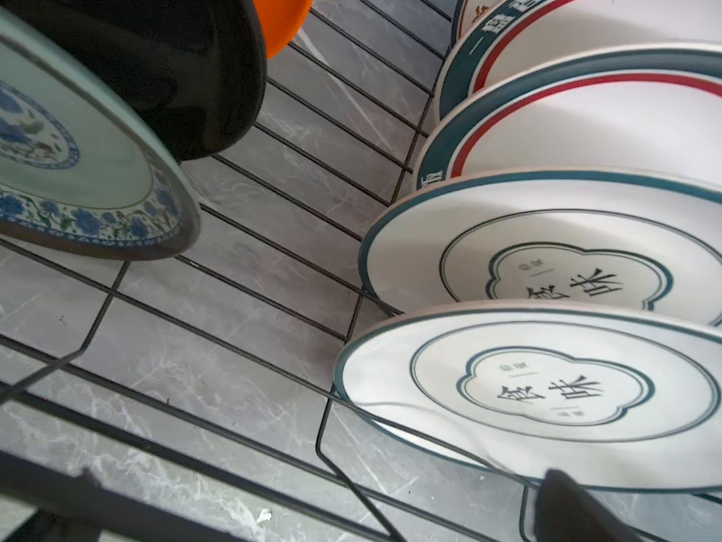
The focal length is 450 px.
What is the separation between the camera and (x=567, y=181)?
159mm

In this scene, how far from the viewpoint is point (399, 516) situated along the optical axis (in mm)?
267

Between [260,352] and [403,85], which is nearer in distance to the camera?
[260,352]

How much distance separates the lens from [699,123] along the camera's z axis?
0.568 feet

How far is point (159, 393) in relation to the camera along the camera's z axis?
0.22 meters

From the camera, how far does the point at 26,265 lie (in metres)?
0.20

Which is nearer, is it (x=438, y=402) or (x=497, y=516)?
(x=438, y=402)

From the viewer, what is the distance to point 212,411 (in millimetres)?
231

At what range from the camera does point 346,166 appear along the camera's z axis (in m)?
0.28

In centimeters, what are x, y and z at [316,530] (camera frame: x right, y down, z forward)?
(-2.5, 12.9, 24.7)

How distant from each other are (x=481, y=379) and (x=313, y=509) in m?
0.12

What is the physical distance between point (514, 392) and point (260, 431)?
0.13 meters

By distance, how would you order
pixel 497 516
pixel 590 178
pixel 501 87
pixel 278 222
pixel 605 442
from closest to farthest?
pixel 590 178 < pixel 501 87 < pixel 605 442 < pixel 278 222 < pixel 497 516

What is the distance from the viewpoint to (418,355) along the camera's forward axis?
19.7 centimetres

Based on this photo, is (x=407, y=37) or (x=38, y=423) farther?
(x=407, y=37)

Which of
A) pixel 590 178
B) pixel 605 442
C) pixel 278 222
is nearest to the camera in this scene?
pixel 590 178

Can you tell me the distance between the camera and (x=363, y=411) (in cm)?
24.5

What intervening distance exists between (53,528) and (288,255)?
19.0 centimetres

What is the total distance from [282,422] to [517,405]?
11.9cm

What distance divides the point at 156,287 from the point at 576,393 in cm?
20.0

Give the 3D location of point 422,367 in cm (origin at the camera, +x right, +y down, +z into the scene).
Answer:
(2.6, 3.9, 20.3)

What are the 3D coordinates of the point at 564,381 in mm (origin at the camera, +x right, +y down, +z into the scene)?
(80, 41, 191)

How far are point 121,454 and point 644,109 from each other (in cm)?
26.2
